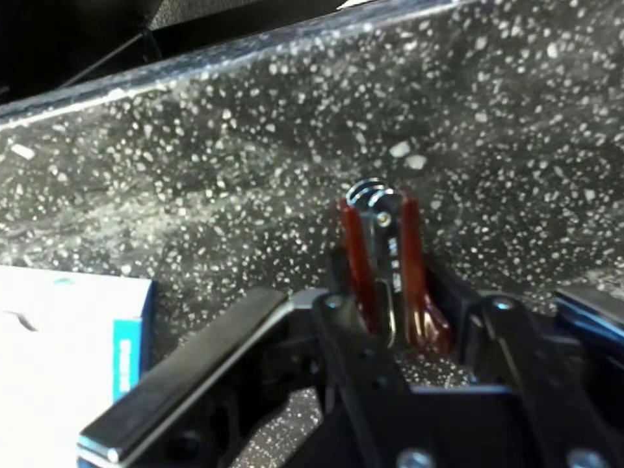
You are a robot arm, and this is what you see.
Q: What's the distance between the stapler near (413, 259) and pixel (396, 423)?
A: ~0.071 m
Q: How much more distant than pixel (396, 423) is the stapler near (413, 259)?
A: ~0.064 m
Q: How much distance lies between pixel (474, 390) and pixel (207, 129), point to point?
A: ~0.099 m
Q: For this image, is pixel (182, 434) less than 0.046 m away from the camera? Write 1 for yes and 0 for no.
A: 0
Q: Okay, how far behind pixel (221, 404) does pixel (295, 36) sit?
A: ~0.042 m
